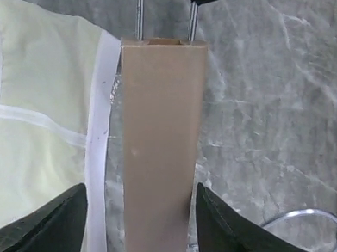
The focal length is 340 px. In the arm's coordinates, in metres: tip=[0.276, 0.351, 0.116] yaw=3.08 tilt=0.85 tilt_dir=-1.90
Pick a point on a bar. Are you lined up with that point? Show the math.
Bar: pixel (158, 119)
Spot straight below the gripper: (139, 194)
Offset right in the image ≈ -0.001 m
Offset up in the image ≈ 0.031 m
Image right, in the arm's axes = (cos(yaw), sin(yaw)) = (cos(3.08), sin(3.08)) = (-0.998, 0.062)
Image up, in the arm's axes = (-sin(yaw), cos(yaw)) = (-0.062, -0.998)
Move = offset right · image right + offset up · image up = -0.001 · (-0.998, 0.062) + 0.031 · (-0.062, -0.998) = (-0.001, -0.031) m
New position = tip + move = (0.276, 0.351) + (-0.001, -0.031) = (0.275, 0.320) m
Length of the move = √((-0.001)² + (-0.031)²) = 0.031 m
Lined up (within 0.02 m)? 0.031 ≥ 0.02, so no
